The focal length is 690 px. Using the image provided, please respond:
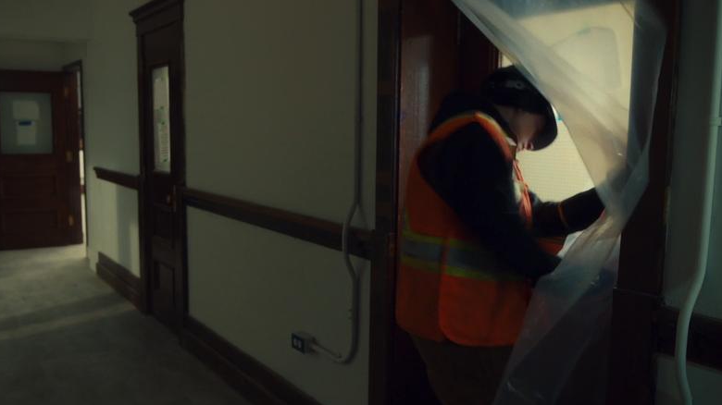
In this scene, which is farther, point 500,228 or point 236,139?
point 236,139

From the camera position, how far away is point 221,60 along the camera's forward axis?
3.34m

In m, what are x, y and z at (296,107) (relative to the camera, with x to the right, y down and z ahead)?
(-0.25, -0.37, 2.69)

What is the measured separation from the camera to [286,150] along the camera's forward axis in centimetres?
278

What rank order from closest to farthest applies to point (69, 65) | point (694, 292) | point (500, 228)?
1. point (694, 292)
2. point (500, 228)
3. point (69, 65)

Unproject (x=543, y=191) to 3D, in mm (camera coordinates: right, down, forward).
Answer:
(568, -33, 2155)

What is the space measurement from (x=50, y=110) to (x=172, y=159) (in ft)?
12.4

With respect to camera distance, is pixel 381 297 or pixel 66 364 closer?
pixel 381 297

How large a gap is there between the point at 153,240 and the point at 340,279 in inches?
93.1

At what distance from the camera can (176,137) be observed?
12.8 feet

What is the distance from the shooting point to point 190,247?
3.85m

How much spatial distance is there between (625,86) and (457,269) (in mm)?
583

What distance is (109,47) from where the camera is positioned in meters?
5.18

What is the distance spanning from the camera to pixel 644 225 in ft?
4.57

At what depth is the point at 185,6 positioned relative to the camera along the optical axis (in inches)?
147

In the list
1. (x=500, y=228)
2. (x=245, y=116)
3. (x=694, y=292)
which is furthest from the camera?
(x=245, y=116)

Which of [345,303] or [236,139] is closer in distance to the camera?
[345,303]

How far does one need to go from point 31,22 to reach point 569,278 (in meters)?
5.47

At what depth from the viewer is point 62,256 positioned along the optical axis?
658cm

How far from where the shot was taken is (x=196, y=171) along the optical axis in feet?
12.2

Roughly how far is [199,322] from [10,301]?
1.97m

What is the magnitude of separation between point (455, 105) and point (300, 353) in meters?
1.43

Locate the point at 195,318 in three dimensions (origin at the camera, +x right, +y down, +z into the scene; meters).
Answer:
(-0.91, 0.64, 3.80)
